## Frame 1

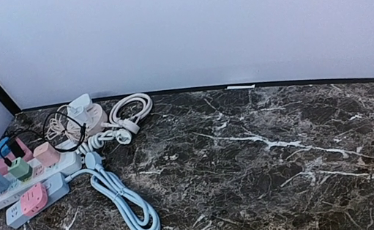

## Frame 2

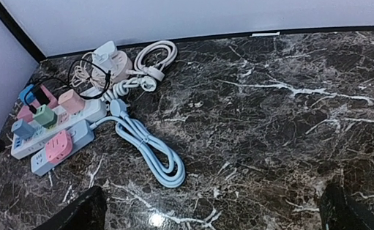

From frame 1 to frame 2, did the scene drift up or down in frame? up
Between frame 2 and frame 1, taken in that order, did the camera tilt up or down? up
